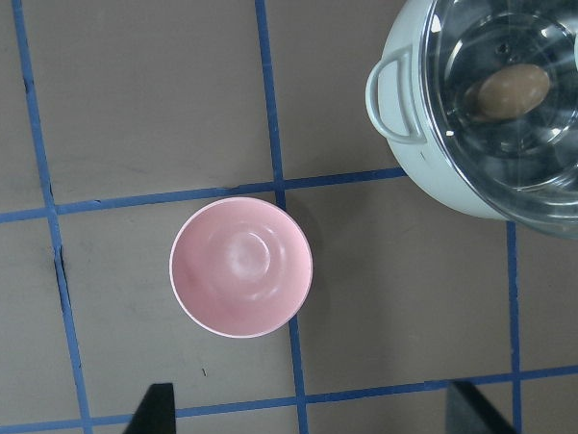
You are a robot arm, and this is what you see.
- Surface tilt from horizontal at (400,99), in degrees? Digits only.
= 76
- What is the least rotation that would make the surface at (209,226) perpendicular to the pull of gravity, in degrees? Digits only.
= 56
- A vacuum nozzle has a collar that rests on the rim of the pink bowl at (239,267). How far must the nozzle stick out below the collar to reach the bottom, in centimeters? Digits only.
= 4.6
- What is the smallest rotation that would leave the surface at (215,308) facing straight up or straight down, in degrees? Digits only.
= 66
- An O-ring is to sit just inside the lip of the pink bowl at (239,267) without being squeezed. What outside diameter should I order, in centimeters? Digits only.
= 12.4
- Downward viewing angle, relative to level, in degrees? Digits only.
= 84
